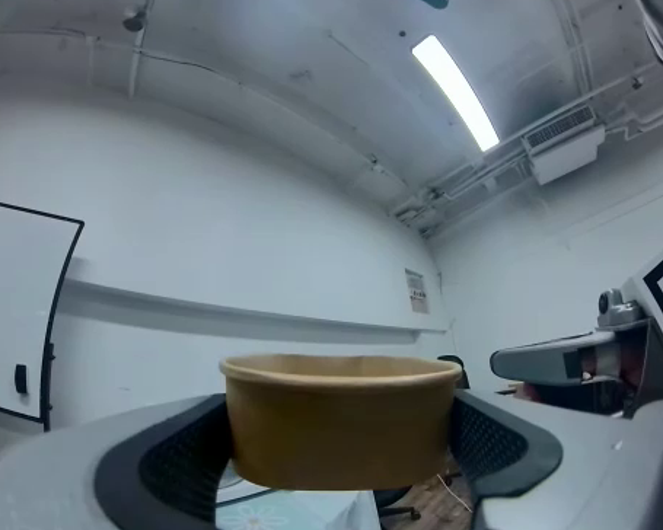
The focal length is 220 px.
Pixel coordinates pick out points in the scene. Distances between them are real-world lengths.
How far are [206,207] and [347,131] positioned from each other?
1541 millimetres

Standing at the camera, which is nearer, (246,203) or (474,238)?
(246,203)

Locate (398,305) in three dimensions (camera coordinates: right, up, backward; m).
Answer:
(0.732, -0.432, -2.299)

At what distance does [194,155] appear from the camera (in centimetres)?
146.6

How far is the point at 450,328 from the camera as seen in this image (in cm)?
286.1

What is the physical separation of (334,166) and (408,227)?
1.509m

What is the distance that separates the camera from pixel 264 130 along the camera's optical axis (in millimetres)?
1897

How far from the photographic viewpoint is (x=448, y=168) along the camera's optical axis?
250.2 centimetres

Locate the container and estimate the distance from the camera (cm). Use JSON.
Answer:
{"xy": [340, 420], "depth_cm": 5.4}

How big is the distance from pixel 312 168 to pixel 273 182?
0.617 metres

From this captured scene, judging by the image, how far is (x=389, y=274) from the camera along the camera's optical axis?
7.903 feet

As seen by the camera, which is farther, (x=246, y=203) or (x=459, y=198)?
(x=459, y=198)

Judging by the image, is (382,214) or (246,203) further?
(382,214)

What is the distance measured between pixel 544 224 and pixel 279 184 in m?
3.143

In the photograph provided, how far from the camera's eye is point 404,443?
0.178ft

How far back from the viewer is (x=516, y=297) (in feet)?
7.342

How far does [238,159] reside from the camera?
1.711 metres

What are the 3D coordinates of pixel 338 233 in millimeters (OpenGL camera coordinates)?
(69, 305, -2121)
